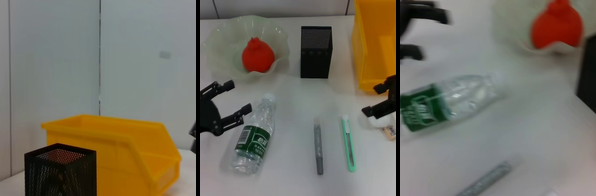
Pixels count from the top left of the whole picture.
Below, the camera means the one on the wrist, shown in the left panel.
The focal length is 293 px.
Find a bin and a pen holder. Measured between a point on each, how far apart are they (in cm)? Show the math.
Bin: pixel (122, 158), depth ~ 46.0 cm
Pen holder: pixel (60, 172), depth ~ 36.2 cm
Gap in the image plane ~ 9.7 cm
Depth gap = 46.0 - 36.2 = 9.8 cm
Distance = sqrt(gap in the image plane**2 + depth gap**2) = sqrt(9.7**2 + 9.8**2) = 13.8 cm
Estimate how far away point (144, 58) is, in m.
0.882
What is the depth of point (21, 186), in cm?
57.0
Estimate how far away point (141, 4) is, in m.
0.877
